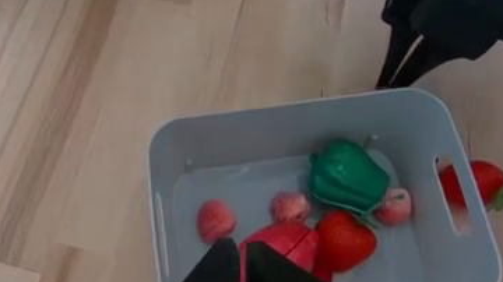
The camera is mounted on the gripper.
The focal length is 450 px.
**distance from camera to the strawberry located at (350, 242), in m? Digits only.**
0.31

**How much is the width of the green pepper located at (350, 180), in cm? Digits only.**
6

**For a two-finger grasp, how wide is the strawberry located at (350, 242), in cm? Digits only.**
4

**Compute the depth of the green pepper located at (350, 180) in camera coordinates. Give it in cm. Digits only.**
32

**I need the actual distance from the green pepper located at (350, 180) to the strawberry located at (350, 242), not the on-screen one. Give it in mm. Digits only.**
44

